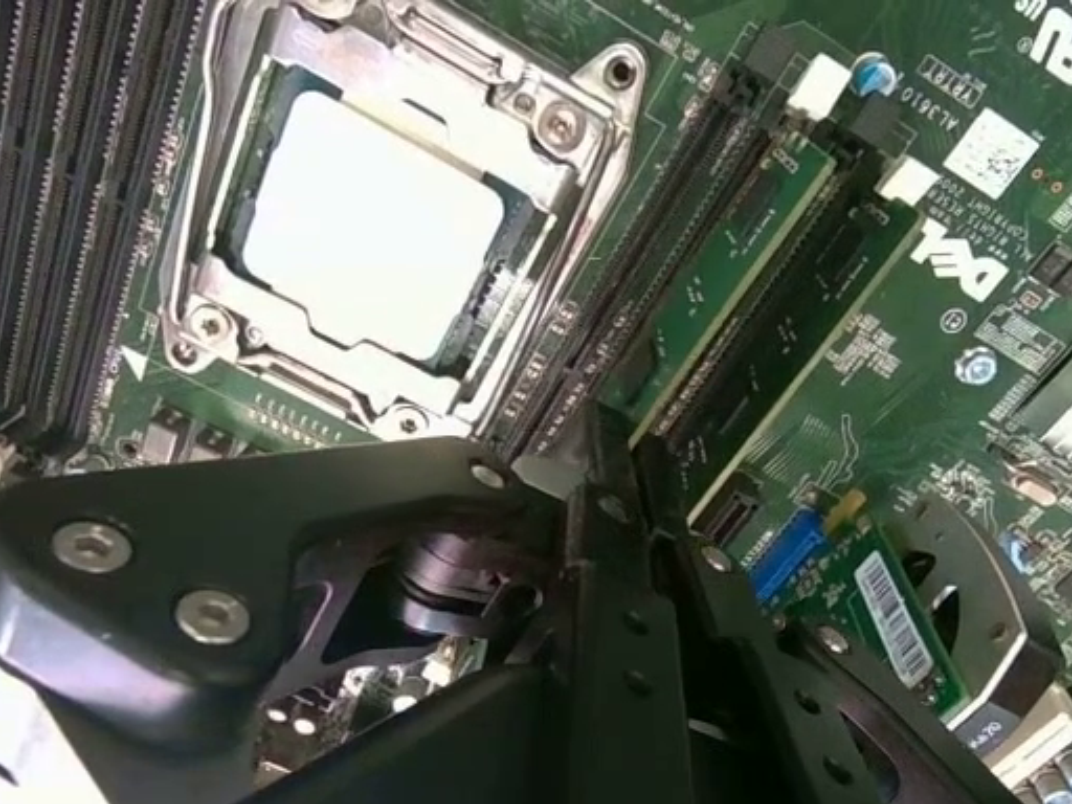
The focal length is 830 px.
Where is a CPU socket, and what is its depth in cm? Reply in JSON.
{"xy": [403, 183], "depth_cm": 15.5}
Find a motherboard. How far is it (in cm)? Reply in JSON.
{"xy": [886, 256], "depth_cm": 13.3}
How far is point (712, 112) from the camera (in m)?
0.15
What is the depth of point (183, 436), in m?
0.19
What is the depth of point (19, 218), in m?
0.17
